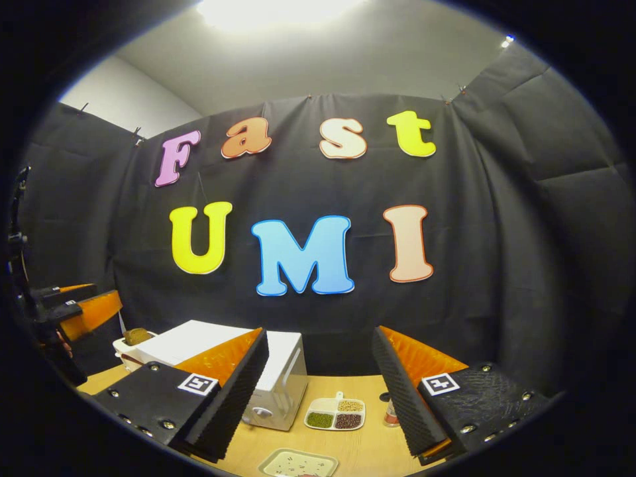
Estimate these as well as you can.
the depth at the spot at (472, 289)? 56.9 centimeters
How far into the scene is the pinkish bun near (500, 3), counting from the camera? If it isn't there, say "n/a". n/a
At which pixel can you see a microwave, and how far away, in centimetres? If it isn't there, say "n/a". (284, 371), 36.7 centimeters
From this vantage point, how far off is the spot at (305, 233)? 71.6 centimeters
